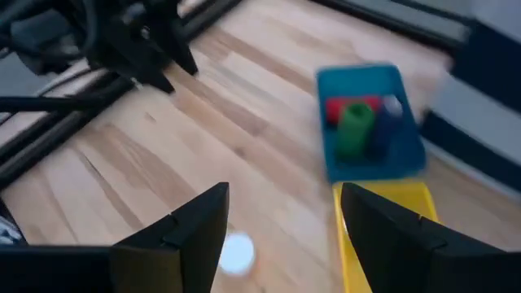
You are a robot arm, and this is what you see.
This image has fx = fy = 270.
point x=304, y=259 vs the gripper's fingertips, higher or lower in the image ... lower
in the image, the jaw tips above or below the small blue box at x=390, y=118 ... below
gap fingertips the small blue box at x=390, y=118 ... 10.6 in
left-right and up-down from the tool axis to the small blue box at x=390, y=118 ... 5.9 in to the right, then 1.0 in down
